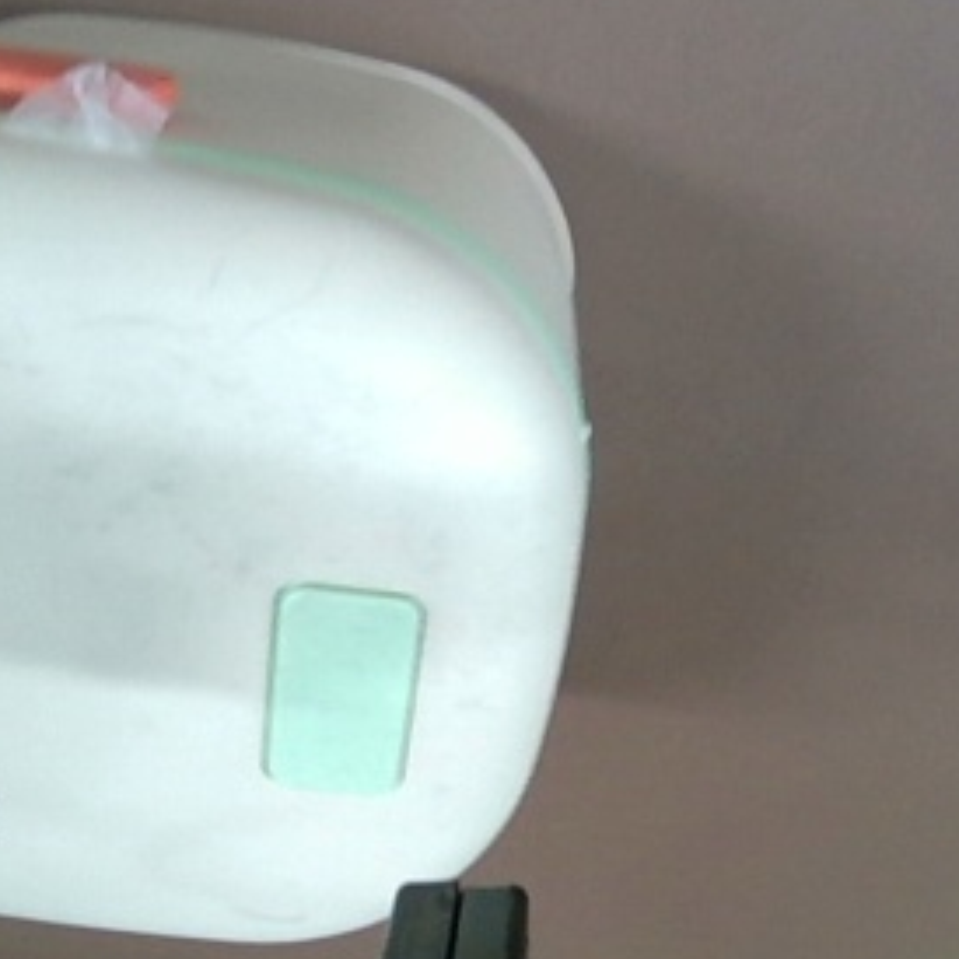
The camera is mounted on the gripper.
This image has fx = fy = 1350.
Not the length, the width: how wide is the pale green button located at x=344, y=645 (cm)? 2.5 cm
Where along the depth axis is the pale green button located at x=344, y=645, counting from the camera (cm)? 23.7 cm
